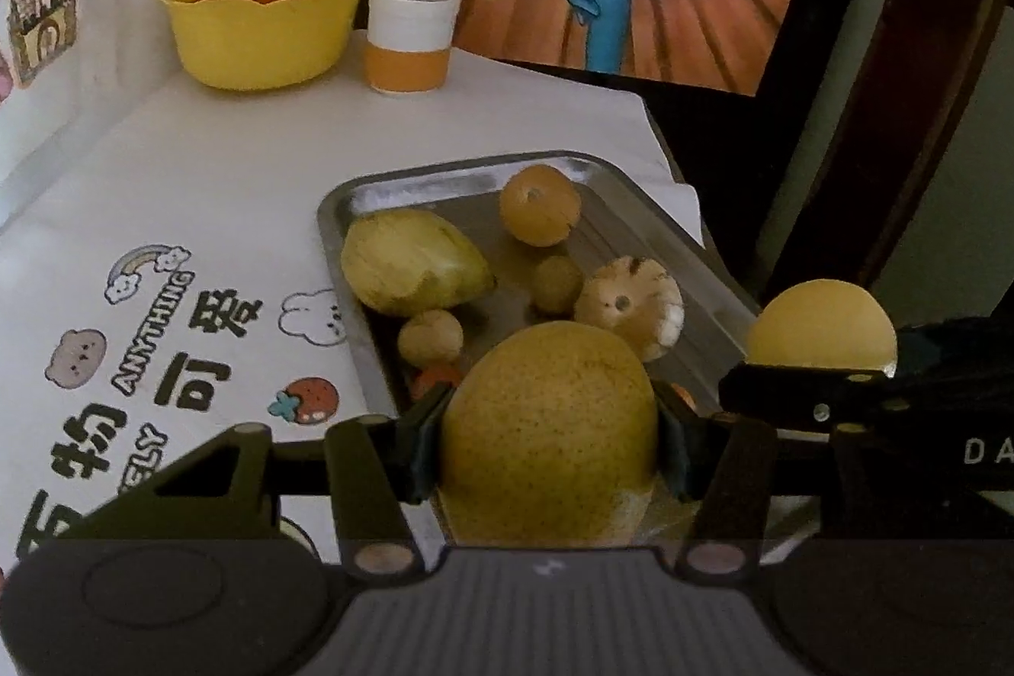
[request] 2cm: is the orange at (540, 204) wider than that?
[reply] yes
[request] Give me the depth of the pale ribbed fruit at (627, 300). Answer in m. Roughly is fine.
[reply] 0.25m
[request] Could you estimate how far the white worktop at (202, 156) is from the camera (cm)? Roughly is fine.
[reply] 35cm
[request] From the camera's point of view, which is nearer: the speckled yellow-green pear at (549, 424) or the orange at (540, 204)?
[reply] the speckled yellow-green pear
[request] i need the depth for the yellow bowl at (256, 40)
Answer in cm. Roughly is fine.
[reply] 38cm
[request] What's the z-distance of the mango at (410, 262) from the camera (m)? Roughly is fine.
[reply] 0.24m
